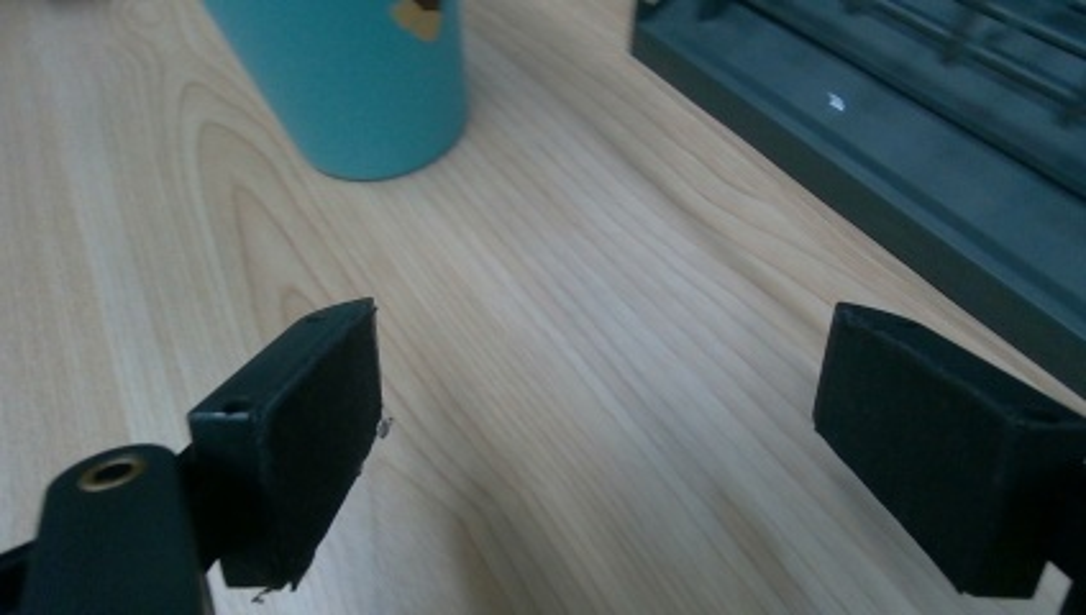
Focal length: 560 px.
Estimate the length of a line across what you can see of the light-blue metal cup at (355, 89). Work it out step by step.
Real size ≈ 5.8 cm
Edges: (259, 89), (464, 89)
Size in pixels = 464 - 259 = 205 px
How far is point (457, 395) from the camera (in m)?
0.135
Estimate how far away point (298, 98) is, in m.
0.152
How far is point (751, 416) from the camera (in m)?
0.130
